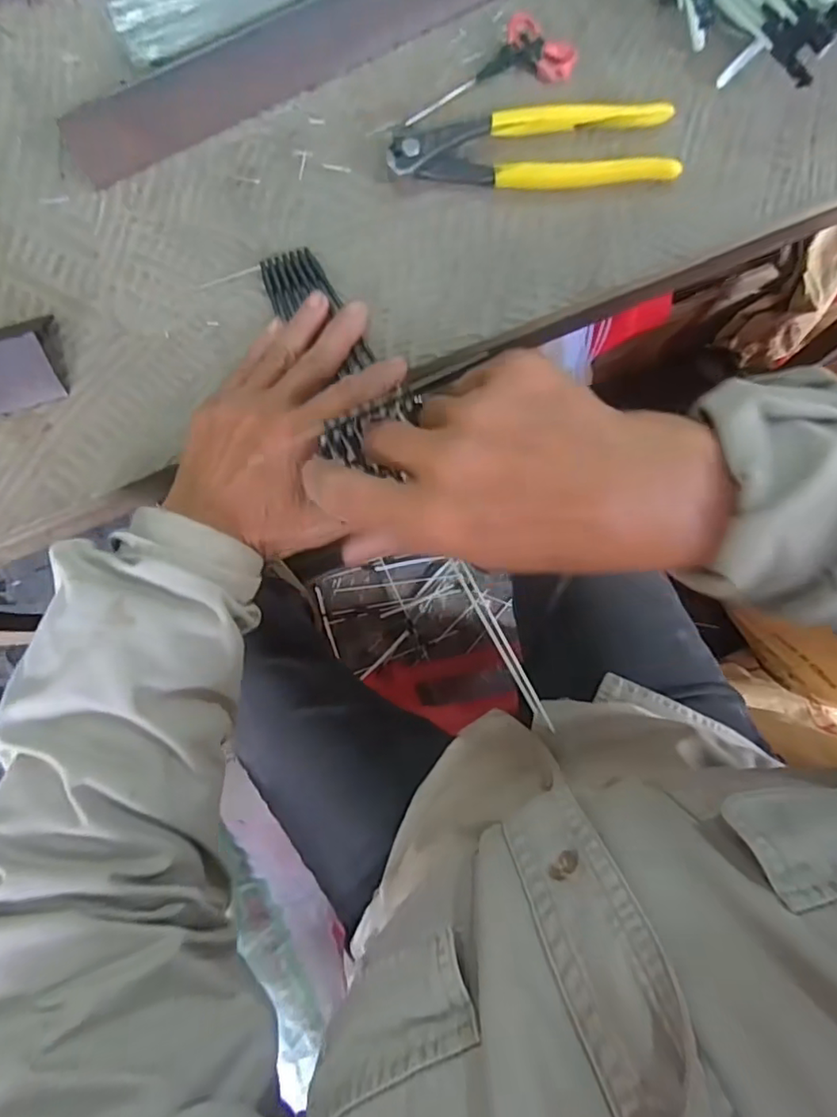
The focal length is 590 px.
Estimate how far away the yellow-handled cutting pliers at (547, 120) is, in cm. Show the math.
Opposite edges: (390, 141), (670, 120)
Real size parallel to the image plane ≈ 16.1 cm
Apparent size = √((670 − 390)² + (141 − 120)²) = 281 px
Depth = focal length × real size / apparent size = 590 × 16.1 / 281 = 33.8 cm
